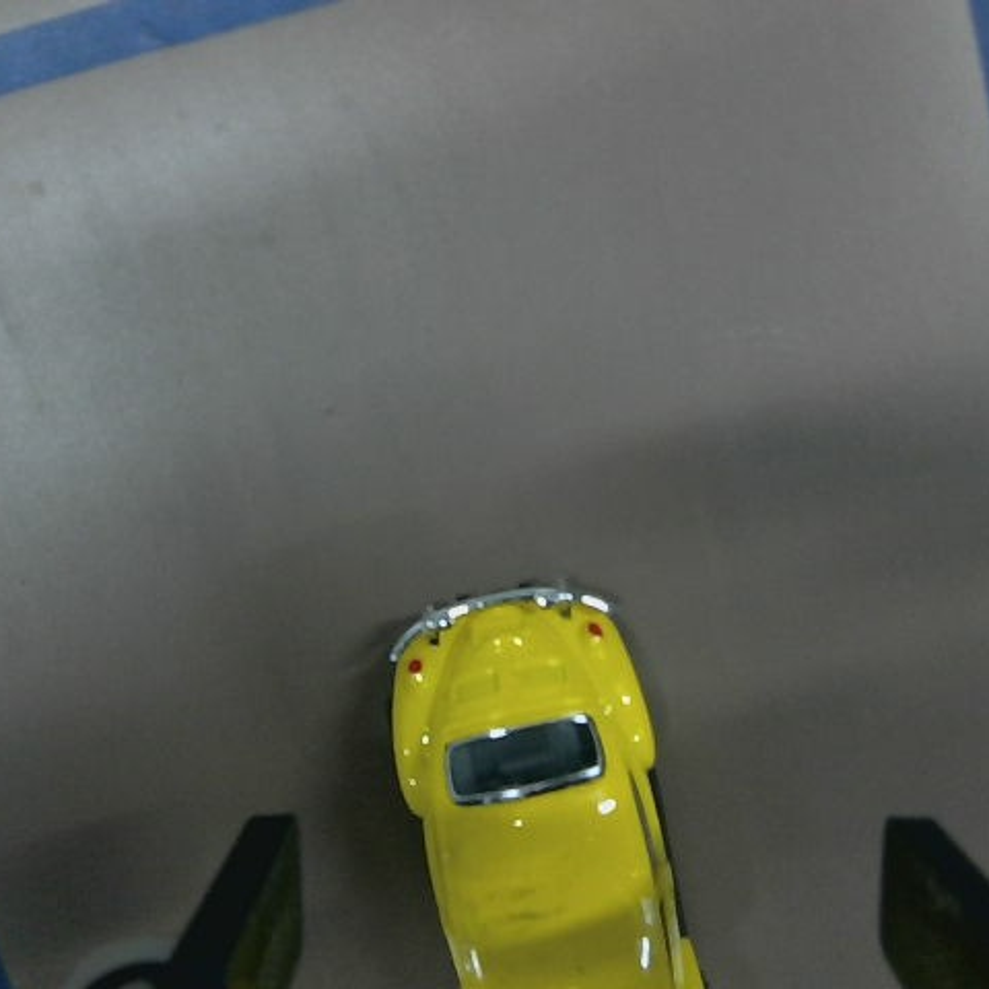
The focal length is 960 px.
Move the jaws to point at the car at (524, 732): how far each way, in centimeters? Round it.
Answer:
left by 1 centimeter; up by 2 centimeters
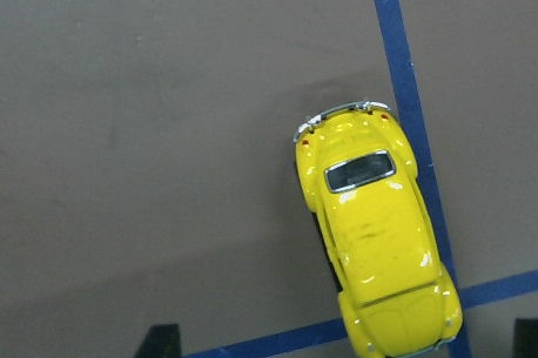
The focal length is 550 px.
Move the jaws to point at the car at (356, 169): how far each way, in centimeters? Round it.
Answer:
right by 1 centimeter; up by 4 centimeters
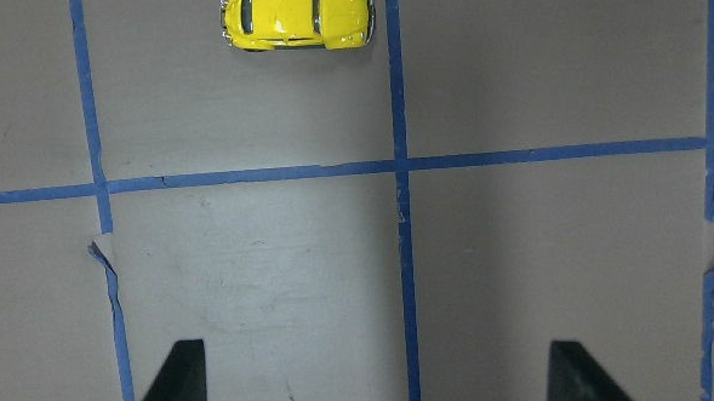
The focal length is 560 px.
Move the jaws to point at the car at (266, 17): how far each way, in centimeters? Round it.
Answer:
left by 6 centimeters; up by 13 centimeters
